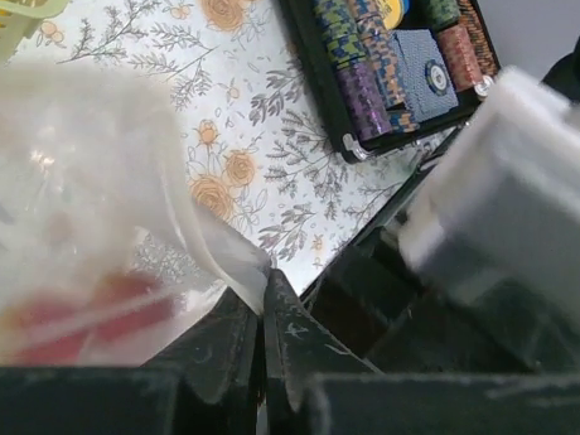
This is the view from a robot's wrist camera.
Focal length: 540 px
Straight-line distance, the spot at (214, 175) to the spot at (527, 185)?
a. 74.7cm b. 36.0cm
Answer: b. 36.0cm
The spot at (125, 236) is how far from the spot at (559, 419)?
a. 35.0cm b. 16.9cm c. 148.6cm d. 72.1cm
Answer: a. 35.0cm
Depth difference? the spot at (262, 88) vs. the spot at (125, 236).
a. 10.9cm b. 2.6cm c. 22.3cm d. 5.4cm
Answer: a. 10.9cm
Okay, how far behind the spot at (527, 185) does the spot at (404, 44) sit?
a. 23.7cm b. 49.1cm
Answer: b. 49.1cm
